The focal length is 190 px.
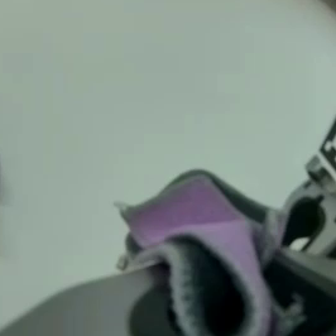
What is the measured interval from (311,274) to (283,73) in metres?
0.891

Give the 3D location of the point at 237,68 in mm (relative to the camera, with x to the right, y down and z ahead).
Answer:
(242, -381, 633)

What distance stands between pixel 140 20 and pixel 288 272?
762 mm

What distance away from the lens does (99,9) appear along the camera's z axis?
555 mm

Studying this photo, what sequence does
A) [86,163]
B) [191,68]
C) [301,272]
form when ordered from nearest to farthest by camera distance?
[301,272] < [86,163] < [191,68]

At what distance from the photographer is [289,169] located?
2.123 ft

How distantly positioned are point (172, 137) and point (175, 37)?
35.8 centimetres

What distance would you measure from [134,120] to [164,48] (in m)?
0.267

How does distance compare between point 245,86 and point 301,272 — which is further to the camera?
point 245,86

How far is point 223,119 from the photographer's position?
24.00 inches

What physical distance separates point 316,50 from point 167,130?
3.307 feet

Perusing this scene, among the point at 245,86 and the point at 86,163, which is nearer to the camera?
the point at 86,163

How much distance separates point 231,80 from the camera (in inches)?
24.62

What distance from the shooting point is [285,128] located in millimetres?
656

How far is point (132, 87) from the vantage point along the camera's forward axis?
56.6cm

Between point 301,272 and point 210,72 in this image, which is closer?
point 301,272

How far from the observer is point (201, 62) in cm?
60.8

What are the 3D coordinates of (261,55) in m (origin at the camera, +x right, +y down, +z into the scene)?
(0.359, -0.490, 0.659)

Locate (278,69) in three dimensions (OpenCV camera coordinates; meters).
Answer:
(0.454, -0.441, 0.670)

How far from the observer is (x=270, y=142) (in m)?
0.639

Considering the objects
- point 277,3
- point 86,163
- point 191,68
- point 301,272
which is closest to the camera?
point 301,272

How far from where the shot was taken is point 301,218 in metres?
0.199

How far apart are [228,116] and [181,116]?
0.163 metres
